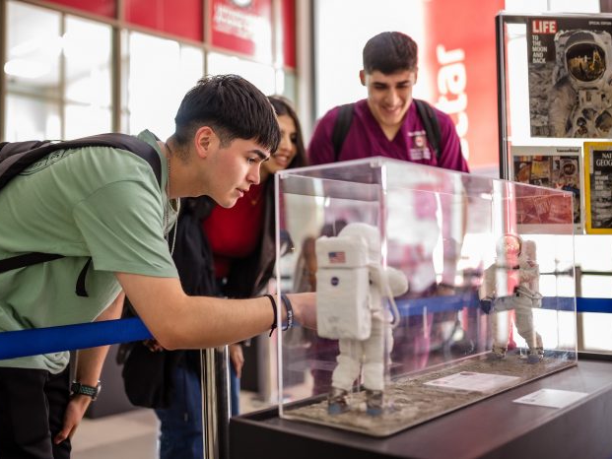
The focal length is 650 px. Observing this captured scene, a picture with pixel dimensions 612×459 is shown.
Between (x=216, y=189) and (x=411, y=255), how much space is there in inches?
17.5

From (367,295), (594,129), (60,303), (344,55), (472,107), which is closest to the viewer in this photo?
(367,295)

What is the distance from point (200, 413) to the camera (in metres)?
2.17

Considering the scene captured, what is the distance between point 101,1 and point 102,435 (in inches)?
168

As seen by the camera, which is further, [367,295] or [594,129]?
[594,129]

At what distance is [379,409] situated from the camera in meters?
1.04

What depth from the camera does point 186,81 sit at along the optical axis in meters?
6.85

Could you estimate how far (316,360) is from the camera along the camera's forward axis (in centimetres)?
113

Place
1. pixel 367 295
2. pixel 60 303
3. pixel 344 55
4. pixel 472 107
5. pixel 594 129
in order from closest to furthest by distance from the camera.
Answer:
pixel 367 295, pixel 60 303, pixel 594 129, pixel 472 107, pixel 344 55

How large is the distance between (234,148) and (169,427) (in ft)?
4.03

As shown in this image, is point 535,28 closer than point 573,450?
No

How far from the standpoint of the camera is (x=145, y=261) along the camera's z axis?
112 centimetres

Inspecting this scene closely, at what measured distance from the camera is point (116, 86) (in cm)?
624

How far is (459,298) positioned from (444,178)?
35 centimetres

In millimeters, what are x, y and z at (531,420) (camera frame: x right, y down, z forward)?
(380, 321, 1095)

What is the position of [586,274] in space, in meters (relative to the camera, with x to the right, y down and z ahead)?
(1.77, 0.28, 4.09)

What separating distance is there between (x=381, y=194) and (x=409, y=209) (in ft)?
0.78

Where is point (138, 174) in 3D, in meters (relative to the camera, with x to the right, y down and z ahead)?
(-0.30, -0.10, 1.17)

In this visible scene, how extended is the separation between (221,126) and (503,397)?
0.79 m

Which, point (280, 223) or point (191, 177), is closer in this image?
point (280, 223)

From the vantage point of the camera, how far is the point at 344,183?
1.13 meters

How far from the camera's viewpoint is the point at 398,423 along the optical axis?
1.03m

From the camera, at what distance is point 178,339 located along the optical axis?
113 centimetres
